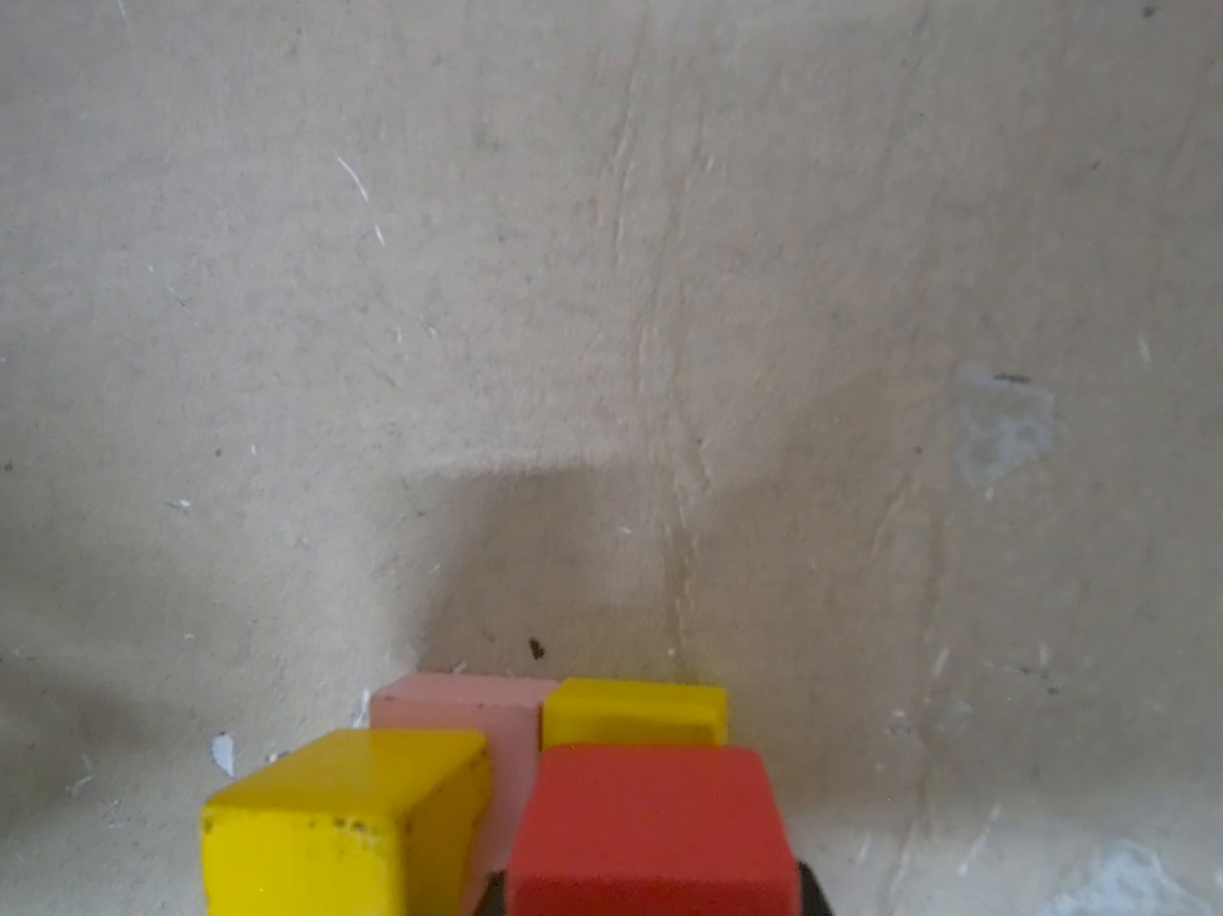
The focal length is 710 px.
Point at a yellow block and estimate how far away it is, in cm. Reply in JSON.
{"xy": [596, 710], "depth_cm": 11.1}
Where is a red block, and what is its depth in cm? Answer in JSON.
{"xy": [652, 864], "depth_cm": 7.4}
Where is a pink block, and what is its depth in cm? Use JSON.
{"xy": [428, 702], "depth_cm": 11.5}
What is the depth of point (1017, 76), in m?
0.109
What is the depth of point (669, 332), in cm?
12.1
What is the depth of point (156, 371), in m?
0.142
